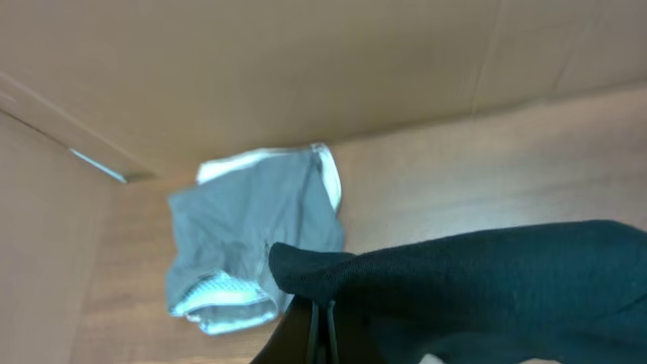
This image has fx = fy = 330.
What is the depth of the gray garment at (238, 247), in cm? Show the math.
Physical size ≈ 27.5 cm
Endpoints: (169, 270), (335, 216)
Size in pixels = √((335 − 169)² + (270 − 216)²) = 175 px
Depth = focal length × physical size / size in pixels = 330 × 27.5 / 175 = 51.9 cm
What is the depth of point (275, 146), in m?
0.668
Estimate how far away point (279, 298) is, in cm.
44.3
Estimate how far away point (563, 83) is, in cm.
57.4
